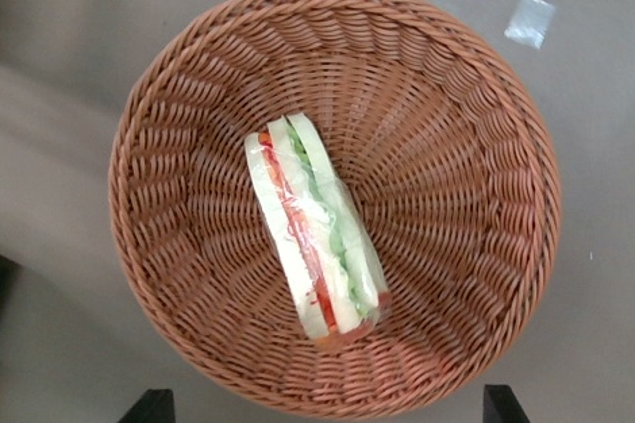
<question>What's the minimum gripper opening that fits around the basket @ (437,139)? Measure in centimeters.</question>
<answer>29</answer>
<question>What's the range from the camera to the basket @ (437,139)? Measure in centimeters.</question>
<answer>36</answer>
